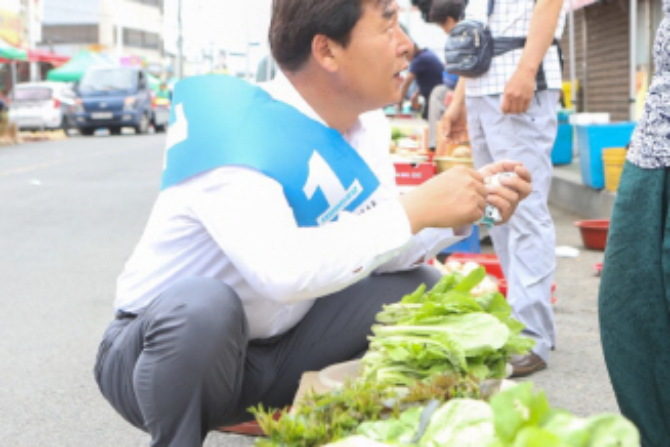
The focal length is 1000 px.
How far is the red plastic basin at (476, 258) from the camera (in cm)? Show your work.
Edge pixels: (446, 258), (503, 272)
Physical size: about 28.8 cm
Size in pixels = sqrt((503 - 446)^2 + (272 - 258)^2) = 59 px
Distance = focal length * physical size / size in pixels = 1000 * 28.8 / 59 = 488.1 cm
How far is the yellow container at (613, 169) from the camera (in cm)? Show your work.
Edge pixels: (616, 147), (608, 191)
Physical size: about 37.0 cm
Size in pixels = sqrt((616 - 608)^2 + (191 - 147)^2) = 45 px
Distance = focal length * physical size / size in pixels = 1000 * 37.0 / 45 = 822.2 cm
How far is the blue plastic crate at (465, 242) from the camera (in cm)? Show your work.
Edge pixels: (442, 252), (480, 252)
Physical size: about 25.0 cm
Size in pixels = 480 - 442 = 38 px
Distance = focal length * physical size / size in pixels = 1000 * 25.0 / 38 = 657.9 cm
